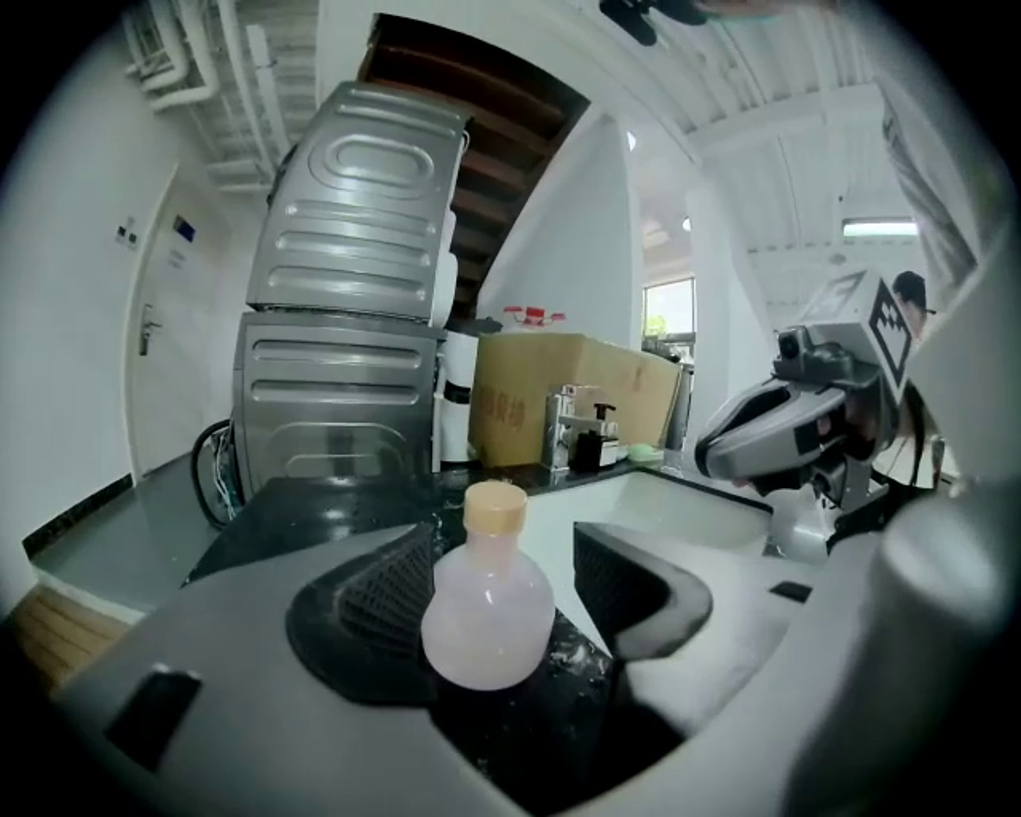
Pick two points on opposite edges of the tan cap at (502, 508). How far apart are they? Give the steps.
Real span ≈ 3.1 cm
Endpoints: (465, 507), (526, 510)
Span in the image = √((526 − 465)² + (510 − 507)²) = 61 px
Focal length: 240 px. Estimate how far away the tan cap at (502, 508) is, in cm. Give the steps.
Distance from the camera = focal length × real span / span in the image = 240 × 3.1 / 61 = 12.2 cm
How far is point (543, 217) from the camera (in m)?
1.467
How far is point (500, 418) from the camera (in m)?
0.753
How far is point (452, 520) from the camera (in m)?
0.261
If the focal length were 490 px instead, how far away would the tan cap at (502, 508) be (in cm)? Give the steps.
Distance from the camera = focal length × real span / span in the image = 490 × 3.1 / 61 = 24.9 cm
